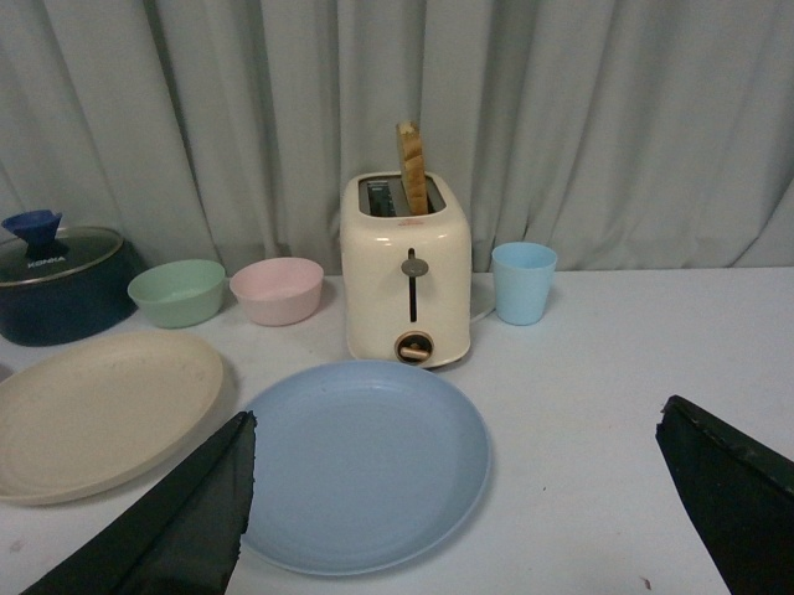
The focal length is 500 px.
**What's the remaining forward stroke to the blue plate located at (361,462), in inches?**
8.7 inches.

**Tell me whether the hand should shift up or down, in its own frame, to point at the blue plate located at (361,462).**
Down.

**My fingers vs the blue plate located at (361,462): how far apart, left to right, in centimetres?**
3.9 centimetres to the left.

